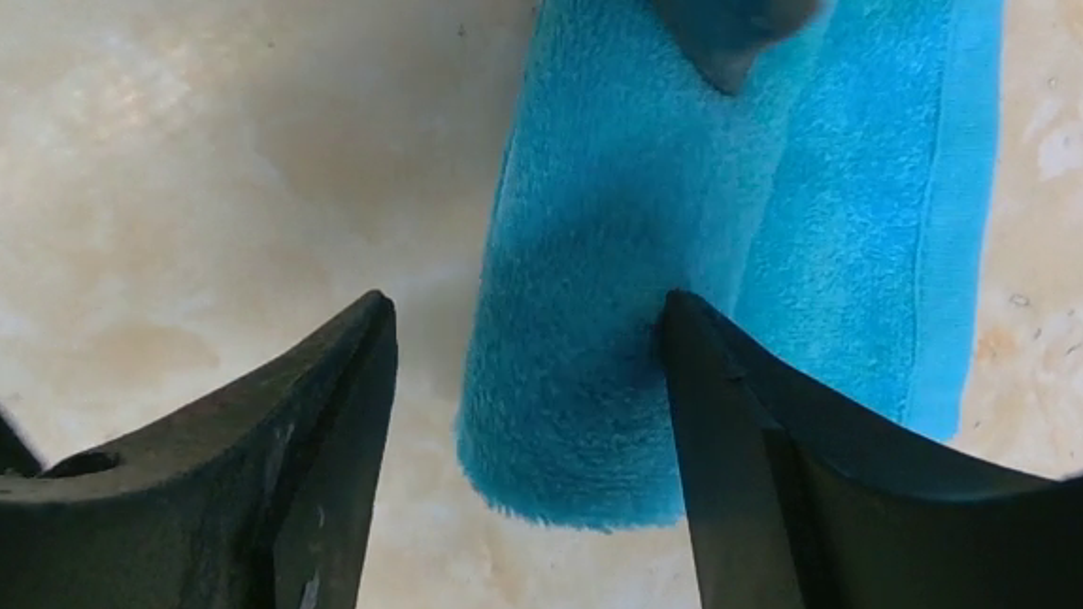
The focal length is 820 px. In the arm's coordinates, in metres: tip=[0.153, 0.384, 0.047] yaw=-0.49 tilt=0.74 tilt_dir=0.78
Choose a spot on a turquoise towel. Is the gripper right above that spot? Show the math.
Turquoise towel: at (785, 198)
Spot straight below the gripper: (533, 306)
Gap right in the image: about 0.059 m
Gap up in the image: about 0.015 m
Image right, in the arm's axes = (cos(yaw), sin(yaw)) = (cos(-0.49), sin(-0.49)) = (0.882, -0.471)
Image up, in the arm's axes = (-sin(yaw), cos(yaw)) = (0.471, 0.882)
Move = gap right * image right + gap up * image up = 0.059 * (0.882, -0.471) + 0.015 * (0.471, 0.882) = (0.059, -0.015) m
Goal = tip + move = (0.153, 0.384) + (0.059, -0.015) = (0.212, 0.369) m
Length of the move = sqrt(0.059^2 + (-0.015)^2) = 0.061 m
Lined up (within 0.02 m)? 0.061 >= 0.02, so no
